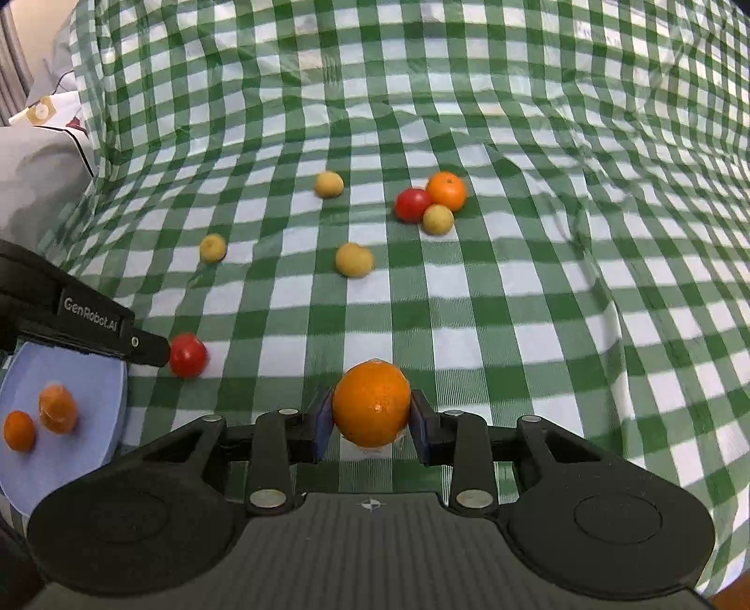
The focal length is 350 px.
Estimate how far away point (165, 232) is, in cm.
32.4
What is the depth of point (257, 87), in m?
0.410
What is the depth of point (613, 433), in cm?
17.4
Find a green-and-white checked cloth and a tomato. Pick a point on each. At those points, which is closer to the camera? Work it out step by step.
Green-and-white checked cloth: at (515, 305), depth ~ 24.4 cm
Tomato: at (411, 205), depth ~ 29.0 cm
Depths: 24.4 < 29.0
Answer: green-and-white checked cloth
